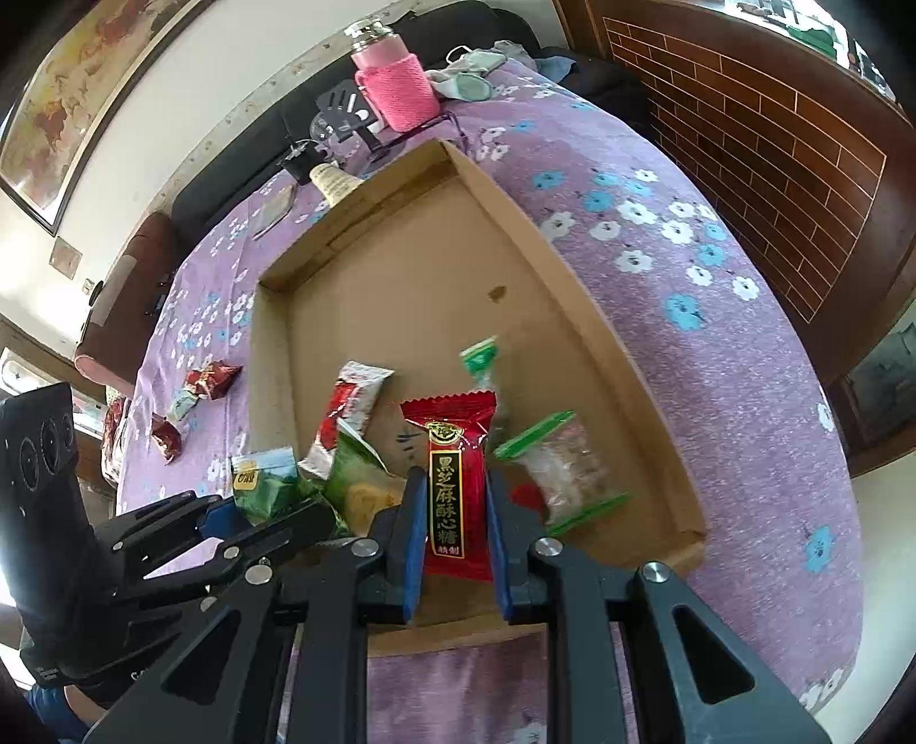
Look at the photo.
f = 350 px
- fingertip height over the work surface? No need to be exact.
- The drop is 4 cm.
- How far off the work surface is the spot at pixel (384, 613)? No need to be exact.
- It's 10 cm up.
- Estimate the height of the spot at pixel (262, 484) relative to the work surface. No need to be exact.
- It's 8 cm up.
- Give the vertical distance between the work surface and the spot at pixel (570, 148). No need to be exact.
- Its height is 0 cm.
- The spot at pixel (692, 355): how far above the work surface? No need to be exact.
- Its height is 0 cm.
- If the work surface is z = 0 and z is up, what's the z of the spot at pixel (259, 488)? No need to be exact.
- It's 8 cm up.
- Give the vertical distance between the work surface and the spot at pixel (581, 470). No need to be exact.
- Its height is 2 cm.
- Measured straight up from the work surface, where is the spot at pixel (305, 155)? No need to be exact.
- Its height is 3 cm.
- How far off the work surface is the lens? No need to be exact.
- It's 16 cm up.
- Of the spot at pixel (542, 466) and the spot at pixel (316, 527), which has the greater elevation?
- The spot at pixel (316, 527) is higher.
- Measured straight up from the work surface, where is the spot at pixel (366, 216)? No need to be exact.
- Its height is 2 cm.
